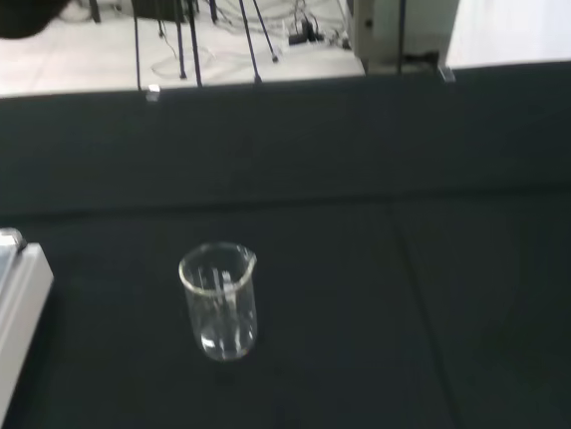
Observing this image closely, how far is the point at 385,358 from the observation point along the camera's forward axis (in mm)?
597

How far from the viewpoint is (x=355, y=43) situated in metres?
2.445

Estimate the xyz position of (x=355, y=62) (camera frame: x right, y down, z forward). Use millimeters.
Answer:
(311, -681, 2723)

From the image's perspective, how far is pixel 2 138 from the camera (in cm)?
92.2

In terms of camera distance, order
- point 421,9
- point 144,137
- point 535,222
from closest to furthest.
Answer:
point 535,222
point 144,137
point 421,9

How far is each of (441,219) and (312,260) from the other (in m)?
0.174

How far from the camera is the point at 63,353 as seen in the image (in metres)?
0.613

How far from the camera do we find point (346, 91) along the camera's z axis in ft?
3.287

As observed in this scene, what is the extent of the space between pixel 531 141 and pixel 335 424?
1.754 feet

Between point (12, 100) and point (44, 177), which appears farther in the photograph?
point (12, 100)

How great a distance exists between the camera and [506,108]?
3.102 feet

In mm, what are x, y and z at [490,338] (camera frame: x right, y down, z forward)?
(203, 123, 612)

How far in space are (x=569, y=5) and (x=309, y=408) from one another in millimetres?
1114

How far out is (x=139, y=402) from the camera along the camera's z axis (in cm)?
56.8

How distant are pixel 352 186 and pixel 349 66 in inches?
78.63

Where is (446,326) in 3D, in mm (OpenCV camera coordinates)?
(164, 114, 625)

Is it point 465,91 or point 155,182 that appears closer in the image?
point 155,182

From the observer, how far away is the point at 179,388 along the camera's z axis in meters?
0.578

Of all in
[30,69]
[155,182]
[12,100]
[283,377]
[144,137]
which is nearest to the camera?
[283,377]

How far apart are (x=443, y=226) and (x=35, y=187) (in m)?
0.540

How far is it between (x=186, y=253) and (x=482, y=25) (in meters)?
1.271

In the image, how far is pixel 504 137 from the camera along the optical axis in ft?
2.899

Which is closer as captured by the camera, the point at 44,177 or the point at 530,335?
the point at 530,335
